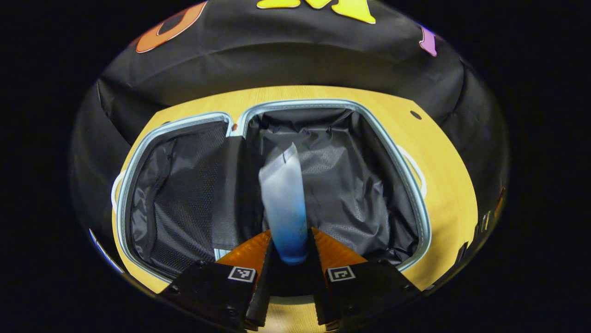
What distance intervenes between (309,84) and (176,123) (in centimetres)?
40.2

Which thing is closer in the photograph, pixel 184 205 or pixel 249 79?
pixel 184 205

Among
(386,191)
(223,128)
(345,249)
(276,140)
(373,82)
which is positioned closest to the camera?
(345,249)

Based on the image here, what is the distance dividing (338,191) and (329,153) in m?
0.074

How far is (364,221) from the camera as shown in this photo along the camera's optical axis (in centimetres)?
18.1

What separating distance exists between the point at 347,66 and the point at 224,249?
1.813 feet

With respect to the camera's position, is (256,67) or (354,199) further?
(256,67)

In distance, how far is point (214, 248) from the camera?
104 millimetres

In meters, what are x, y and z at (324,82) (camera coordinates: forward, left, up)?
(0.393, -0.099, 0.318)

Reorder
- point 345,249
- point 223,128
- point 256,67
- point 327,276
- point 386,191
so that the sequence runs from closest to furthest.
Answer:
point 327,276 → point 345,249 → point 386,191 → point 223,128 → point 256,67

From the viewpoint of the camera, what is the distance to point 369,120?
215mm

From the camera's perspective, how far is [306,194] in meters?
0.205

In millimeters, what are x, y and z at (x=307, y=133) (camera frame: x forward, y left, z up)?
(269, -25, 74)

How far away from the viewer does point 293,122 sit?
0.845 feet

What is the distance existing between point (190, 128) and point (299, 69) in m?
0.350

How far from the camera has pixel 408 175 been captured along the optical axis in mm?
151

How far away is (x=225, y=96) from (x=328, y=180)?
0.404 metres

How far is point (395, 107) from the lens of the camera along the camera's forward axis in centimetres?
38.1

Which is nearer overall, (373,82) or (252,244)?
(252,244)

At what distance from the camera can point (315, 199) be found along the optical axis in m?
0.202

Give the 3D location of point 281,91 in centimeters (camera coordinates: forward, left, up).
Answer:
(37.9, 3.9, 25.9)

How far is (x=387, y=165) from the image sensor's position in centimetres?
18.3
